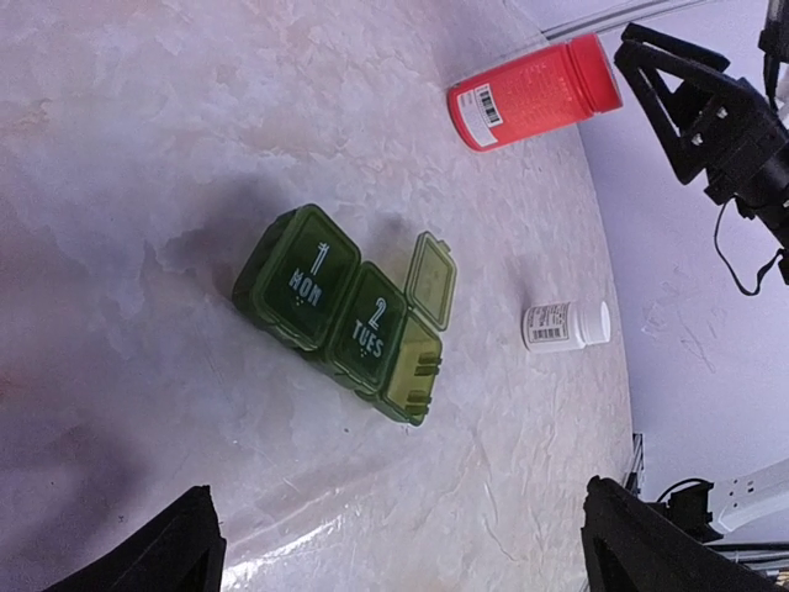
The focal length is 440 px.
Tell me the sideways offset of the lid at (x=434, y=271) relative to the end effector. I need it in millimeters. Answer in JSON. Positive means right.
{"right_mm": 17}
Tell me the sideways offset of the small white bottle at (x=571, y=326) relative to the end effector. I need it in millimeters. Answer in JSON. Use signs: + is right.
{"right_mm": 118}
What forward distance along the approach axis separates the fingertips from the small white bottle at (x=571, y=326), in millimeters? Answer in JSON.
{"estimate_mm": 178}
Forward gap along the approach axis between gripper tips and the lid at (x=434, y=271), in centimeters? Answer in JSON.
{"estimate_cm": 11.7}
